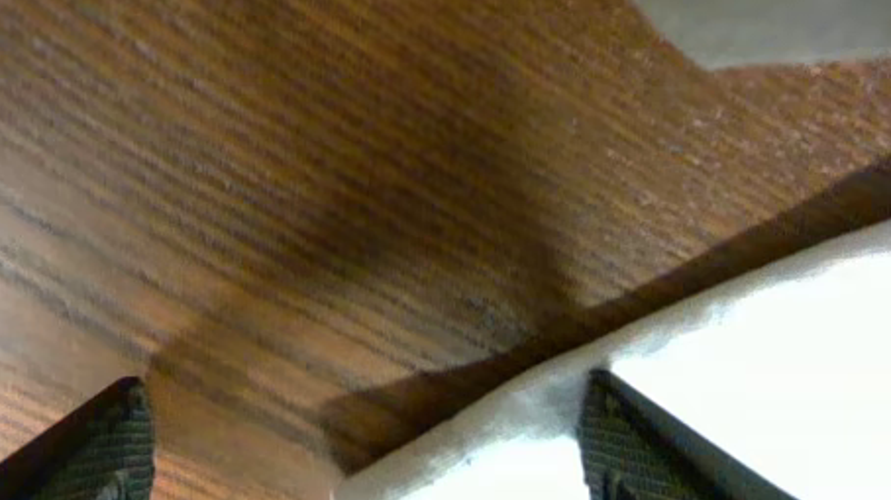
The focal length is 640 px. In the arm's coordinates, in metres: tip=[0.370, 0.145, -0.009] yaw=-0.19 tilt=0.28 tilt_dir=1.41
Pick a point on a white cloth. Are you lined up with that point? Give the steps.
White cloth: pixel (821, 363)
Where the gripper would land: (365, 392)
Error right in the picture ≈ 0.069 m
Error up in the picture ≈ 0.006 m
Picture right, in the arm's axes = (cos(yaw), sin(yaw)) = (cos(-0.19), sin(-0.19)) = (0.982, -0.189)
Picture up, in the arm's axes = (-sin(yaw), cos(yaw)) = (0.189, 0.982)
Move = error right × picture right + error up × picture up = 0.069 × (0.982, -0.189) + 0.006 × (0.189, 0.982) = (0.069, -0.007) m
Target = tip + move = (0.370, 0.145) + (0.069, -0.007) = (0.439, 0.138) m
Length of the move = √(0.069² + (-0.007)²) = 0.069 m
Lined up (within 0.02 m)? 0.069 ≥ 0.02, so no
